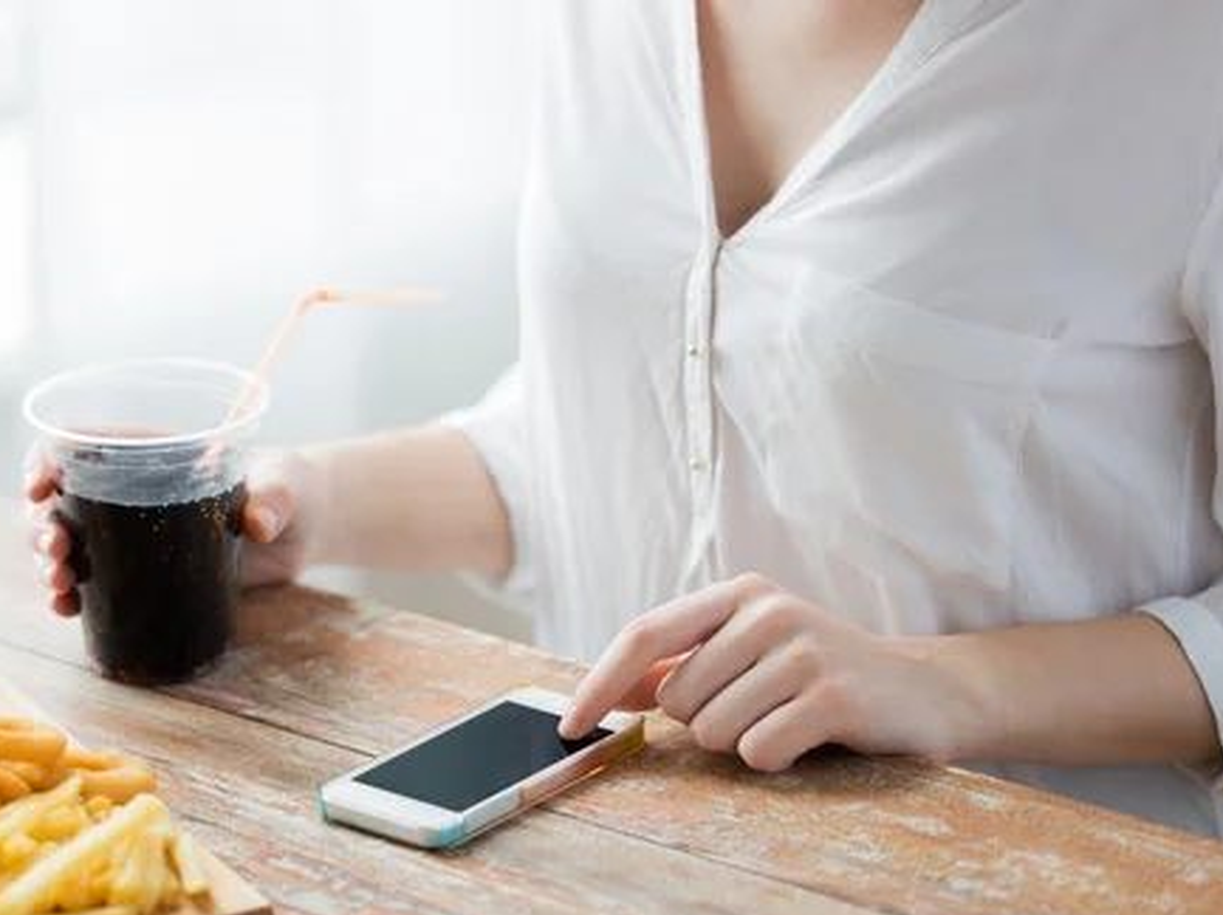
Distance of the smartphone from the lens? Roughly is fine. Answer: The camera is 1.4 m from the smartphone.
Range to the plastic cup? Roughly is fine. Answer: That's 1.5 m.
